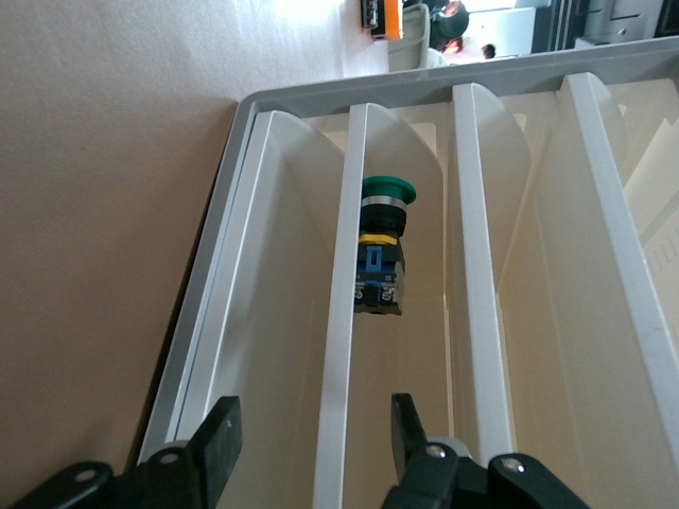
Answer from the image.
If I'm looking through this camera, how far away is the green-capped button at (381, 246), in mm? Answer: 232 mm
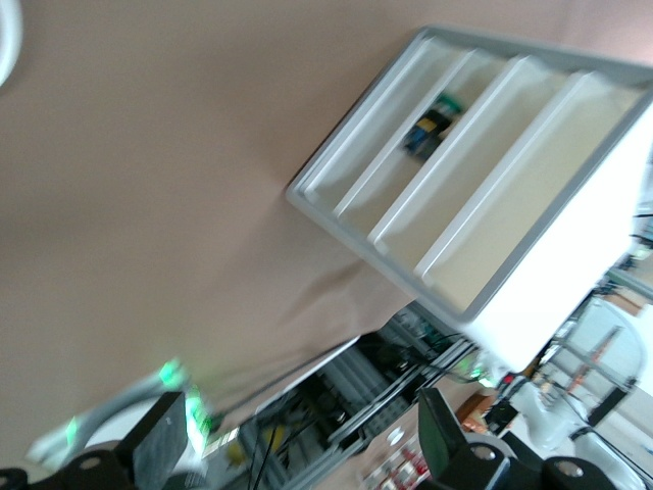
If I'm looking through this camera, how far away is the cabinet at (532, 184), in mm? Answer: 363 mm
